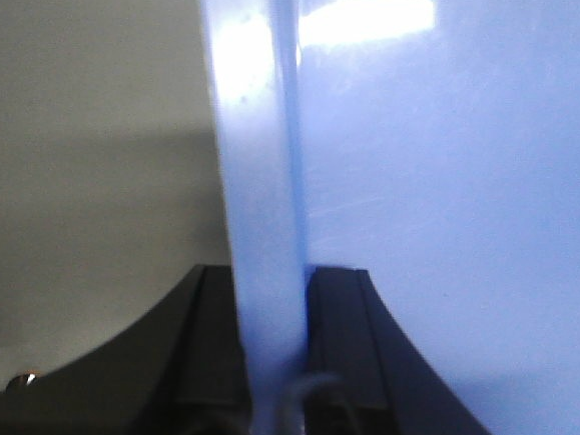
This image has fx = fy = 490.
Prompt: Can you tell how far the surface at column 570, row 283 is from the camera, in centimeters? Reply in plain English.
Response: The range from the camera to the surface at column 570, row 283 is 15.6 centimeters.

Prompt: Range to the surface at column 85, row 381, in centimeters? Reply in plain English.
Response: Seen from the camera, the surface at column 85, row 381 lies at a depth of 6.7 centimeters.

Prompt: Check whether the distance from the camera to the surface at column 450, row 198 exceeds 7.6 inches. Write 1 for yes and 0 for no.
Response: 0

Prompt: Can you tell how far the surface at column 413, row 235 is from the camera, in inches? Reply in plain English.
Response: In camera coordinates, the surface at column 413, row 235 has a depth of 5.7 inches.

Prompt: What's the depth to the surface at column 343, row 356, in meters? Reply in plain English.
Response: The range from the camera to the surface at column 343, row 356 is 0.081 meters.

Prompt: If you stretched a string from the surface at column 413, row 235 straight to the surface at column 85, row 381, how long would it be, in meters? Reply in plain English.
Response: Measured point to point, the surface at column 413, row 235 and the surface at column 85, row 381 are 0.101 meters apart.

